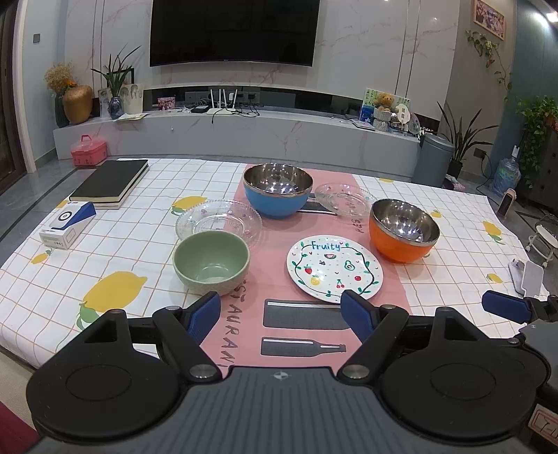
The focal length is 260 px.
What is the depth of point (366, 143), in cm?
168.7
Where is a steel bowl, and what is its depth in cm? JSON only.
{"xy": [390, 218], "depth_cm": 43.6}
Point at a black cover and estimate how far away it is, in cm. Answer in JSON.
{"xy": [111, 180], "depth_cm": 51.1}
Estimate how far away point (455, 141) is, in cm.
166.6
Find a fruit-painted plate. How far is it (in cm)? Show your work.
Pixel: (326, 265)
Edges: (287, 254), (381, 284)
Apparent size = sqrt((381 - 287)^2 + (284 - 254)^2) = 99 px
Actual size ≈ 14.8 cm
Depth = focal length * actual size / apparent size = 260 * 14.8 / 99 = 38.9 cm
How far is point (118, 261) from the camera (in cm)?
35.5
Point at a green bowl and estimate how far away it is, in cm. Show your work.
Pixel: (212, 261)
Edges: (173, 262), (249, 262)
Apparent size = 249 - 173 = 76 px
Actual size ≈ 9.9 cm
Depth = focal length * actual size / apparent size = 260 * 9.9 / 76 = 33.9 cm
